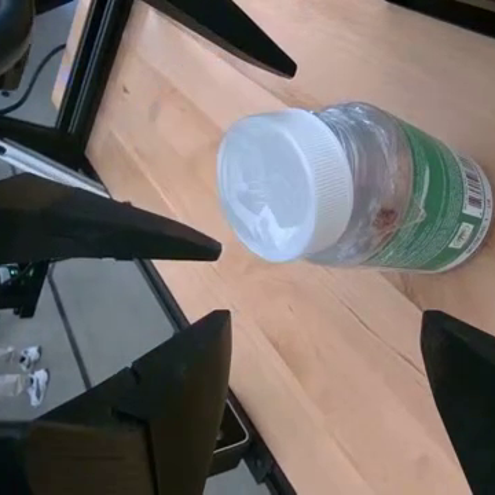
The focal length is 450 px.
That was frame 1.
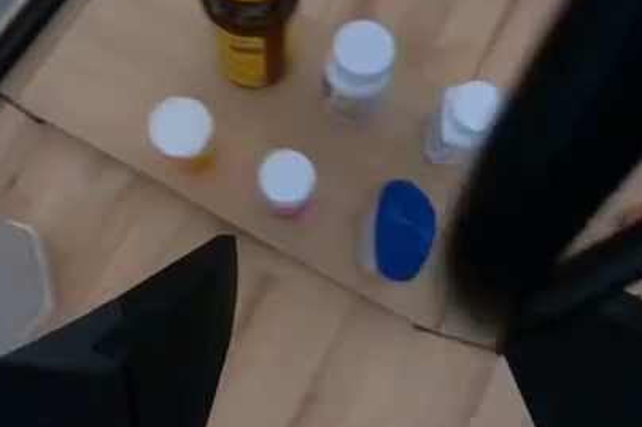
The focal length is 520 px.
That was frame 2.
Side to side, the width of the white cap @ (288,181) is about 38 millimeters.
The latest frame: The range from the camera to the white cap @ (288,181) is 354 millimeters.
